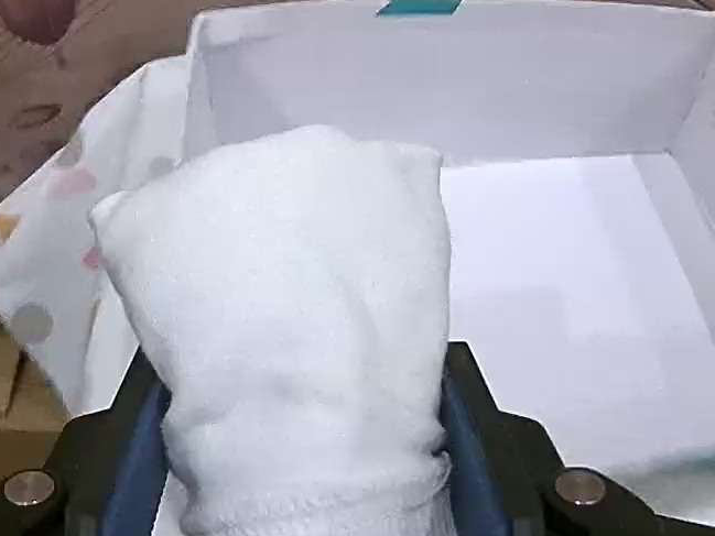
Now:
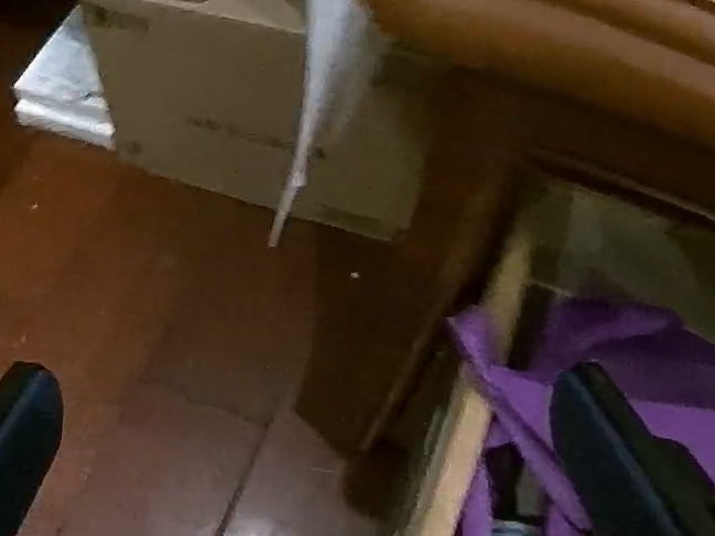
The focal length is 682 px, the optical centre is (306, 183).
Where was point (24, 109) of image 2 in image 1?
out of view
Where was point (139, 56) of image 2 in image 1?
out of view
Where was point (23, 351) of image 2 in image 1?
out of view
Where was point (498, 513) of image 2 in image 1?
out of view
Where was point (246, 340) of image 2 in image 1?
out of view
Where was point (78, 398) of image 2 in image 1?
out of view
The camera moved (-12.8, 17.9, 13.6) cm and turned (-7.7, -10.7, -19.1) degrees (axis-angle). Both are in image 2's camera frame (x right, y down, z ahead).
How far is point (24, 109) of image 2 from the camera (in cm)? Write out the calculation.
Match in image 1: out of view, so can't triangulate
Depth ≈ 68.7 cm
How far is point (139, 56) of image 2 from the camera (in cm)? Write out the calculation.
Match in image 1: out of view, so can't triangulate
Depth ≈ 52.4 cm
